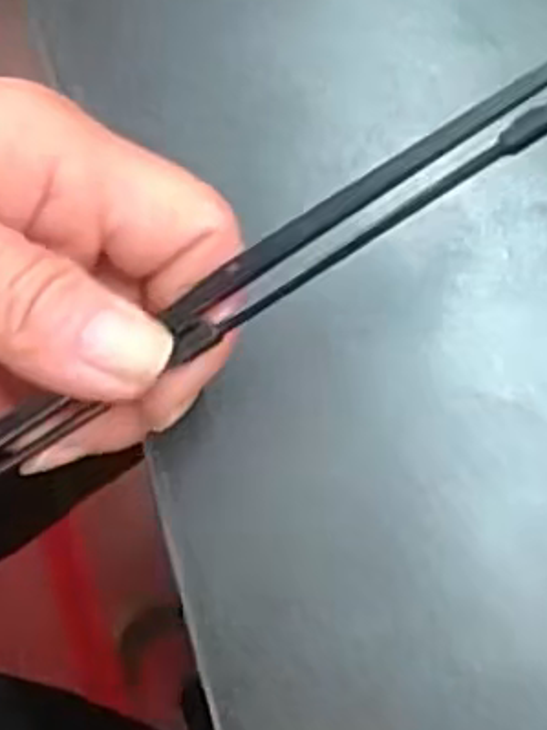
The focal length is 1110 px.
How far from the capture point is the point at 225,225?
22.2cm

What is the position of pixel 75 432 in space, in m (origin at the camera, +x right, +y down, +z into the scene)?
(-0.041, 0.014, 0.227)

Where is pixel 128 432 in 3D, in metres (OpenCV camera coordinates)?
(-0.030, 0.014, 0.232)

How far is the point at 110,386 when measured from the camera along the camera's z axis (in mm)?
213

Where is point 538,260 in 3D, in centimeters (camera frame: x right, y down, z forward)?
(6.6, -2.6, 27.5)

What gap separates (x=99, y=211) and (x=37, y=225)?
0.012 metres

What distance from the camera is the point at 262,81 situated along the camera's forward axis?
375mm

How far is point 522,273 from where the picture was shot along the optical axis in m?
0.274

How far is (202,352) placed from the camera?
220mm

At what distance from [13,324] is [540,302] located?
132mm

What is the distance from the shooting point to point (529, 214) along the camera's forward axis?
0.277m

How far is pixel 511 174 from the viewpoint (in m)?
0.277

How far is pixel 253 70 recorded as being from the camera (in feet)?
1.229

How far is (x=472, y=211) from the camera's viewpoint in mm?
276

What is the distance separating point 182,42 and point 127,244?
176 millimetres
